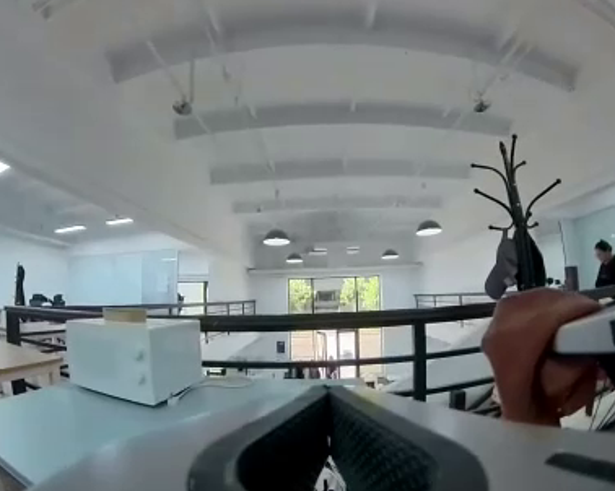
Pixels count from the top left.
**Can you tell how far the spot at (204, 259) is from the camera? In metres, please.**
Around 6.088 m.

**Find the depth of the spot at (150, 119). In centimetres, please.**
324.0 cm, roughly.

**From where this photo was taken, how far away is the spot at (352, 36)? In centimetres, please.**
Close to 217.9 cm.

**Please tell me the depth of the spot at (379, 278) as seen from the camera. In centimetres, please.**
Its depth is about 639.2 cm.

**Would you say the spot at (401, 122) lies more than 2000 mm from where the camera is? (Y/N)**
Y.

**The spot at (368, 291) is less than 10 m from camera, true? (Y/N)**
Y.

